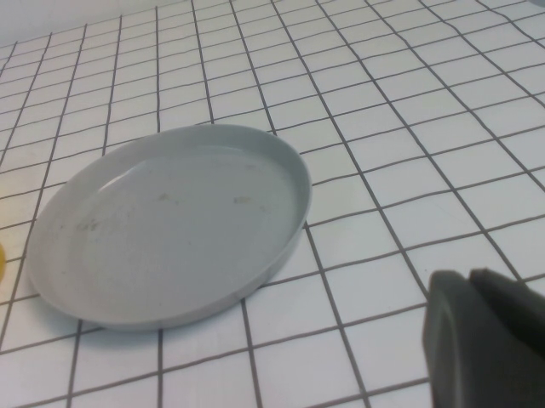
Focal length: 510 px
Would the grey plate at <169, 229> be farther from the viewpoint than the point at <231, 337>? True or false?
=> true
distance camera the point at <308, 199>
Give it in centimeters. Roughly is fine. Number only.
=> 33
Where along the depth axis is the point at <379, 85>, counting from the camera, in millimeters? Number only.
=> 448
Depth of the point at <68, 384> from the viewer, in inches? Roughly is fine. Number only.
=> 11
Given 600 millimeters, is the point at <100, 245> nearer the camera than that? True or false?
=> true
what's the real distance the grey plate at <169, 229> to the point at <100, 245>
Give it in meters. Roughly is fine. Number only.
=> 0.05
